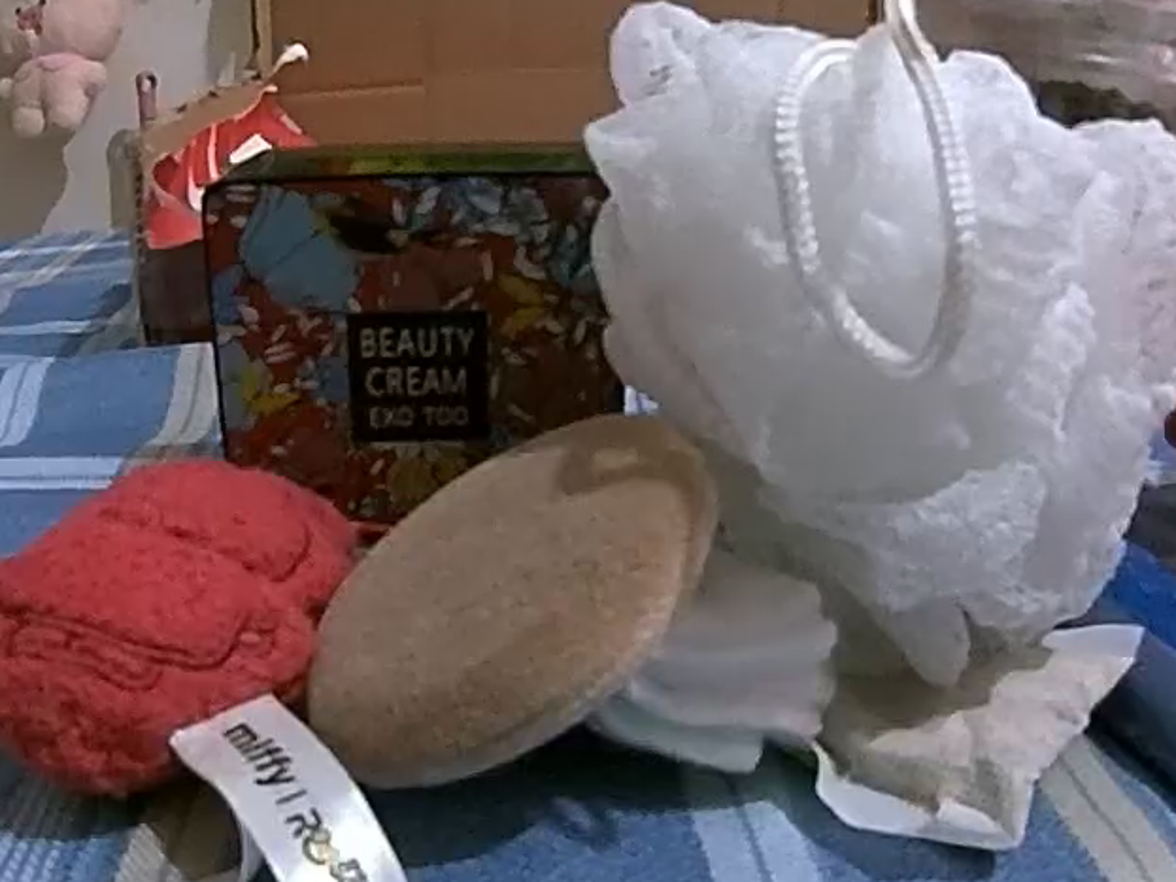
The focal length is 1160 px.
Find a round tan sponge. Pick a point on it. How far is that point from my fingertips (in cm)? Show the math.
Where the fingertips would meet: at (514, 880), depth: about 13.1 cm
Round tan sponge: at (550, 567), depth: about 12.4 cm
Ahead = object depth - fingertip depth = 12.4 - 13.1 = -0.7 cm
Right of the fingertips: about 0.4 cm
Down from the fingertips: about -3.6 cm
Straight-line distance = sqrt(ahead^2 + right^2 + down^2) = sqrt((-0.7)^2 + 0.4^2 + (-3.6)^2) = 3.7 cm
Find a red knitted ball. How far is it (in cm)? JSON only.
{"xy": [172, 601], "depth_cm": 13.0}
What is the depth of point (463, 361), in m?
0.185
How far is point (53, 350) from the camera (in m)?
0.323
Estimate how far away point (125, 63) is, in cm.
123.9
